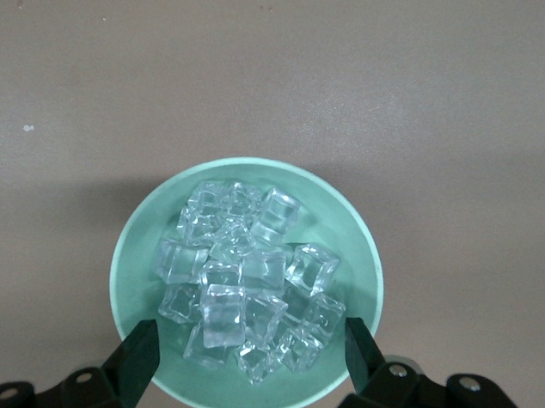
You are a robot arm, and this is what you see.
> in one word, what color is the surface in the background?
beige
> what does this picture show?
a pale green bowl full of clear, ice-like cubes sits on a plain beige surface, with two black gripper fingers reaching in from the bottom.
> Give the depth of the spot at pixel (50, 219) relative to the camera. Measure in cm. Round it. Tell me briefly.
Close to 21 cm.
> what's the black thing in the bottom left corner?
it's one of the gripper's fingers.
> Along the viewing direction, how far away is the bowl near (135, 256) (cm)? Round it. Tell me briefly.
Roughly 17 cm.
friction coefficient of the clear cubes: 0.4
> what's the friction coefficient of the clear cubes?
it's 0.4
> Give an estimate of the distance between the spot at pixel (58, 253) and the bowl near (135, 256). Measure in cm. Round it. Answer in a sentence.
That's roughly 8 cm.
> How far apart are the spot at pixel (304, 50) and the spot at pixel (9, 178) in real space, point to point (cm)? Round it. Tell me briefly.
Roughly 20 cm.
